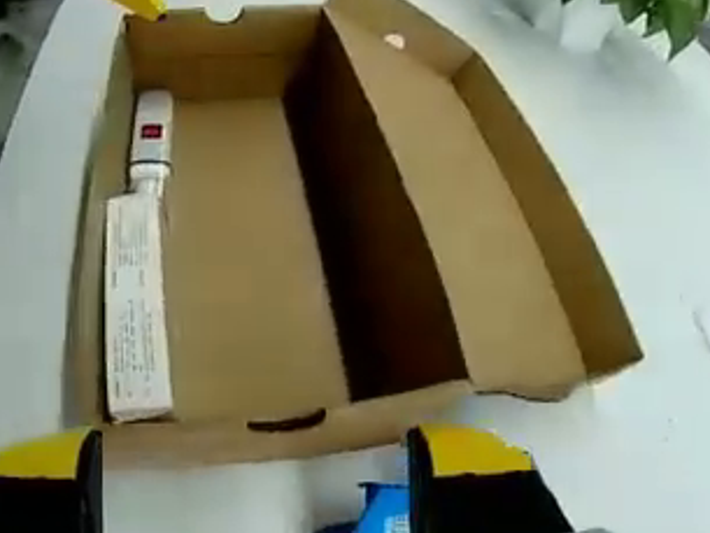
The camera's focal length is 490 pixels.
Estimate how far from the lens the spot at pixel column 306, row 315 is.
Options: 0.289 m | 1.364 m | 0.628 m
0.289 m
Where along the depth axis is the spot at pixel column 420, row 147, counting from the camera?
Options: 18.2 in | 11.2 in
11.2 in
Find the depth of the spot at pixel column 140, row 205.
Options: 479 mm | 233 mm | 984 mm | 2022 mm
233 mm
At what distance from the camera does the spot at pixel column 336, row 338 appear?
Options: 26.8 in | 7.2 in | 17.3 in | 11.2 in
11.2 in
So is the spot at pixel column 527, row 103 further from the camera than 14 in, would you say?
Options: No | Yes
Yes
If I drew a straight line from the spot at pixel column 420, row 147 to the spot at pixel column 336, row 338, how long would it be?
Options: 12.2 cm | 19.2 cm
12.2 cm
